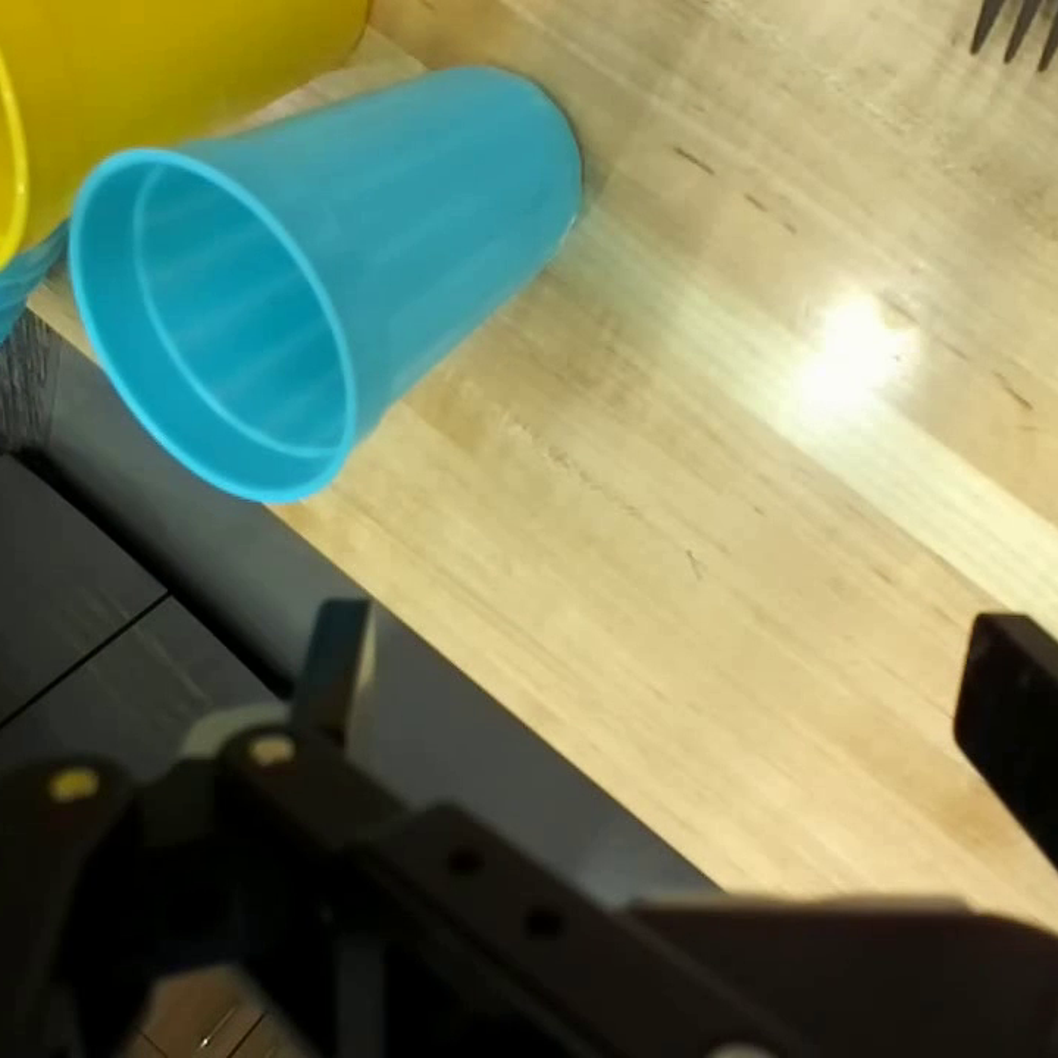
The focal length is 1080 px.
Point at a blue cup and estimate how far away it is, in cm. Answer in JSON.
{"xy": [300, 252], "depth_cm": 18.8}
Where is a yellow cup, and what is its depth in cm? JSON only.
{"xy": [84, 78], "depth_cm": 21.3}
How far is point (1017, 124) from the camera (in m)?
0.222
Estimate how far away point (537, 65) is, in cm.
27.3
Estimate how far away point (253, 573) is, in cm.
230.3
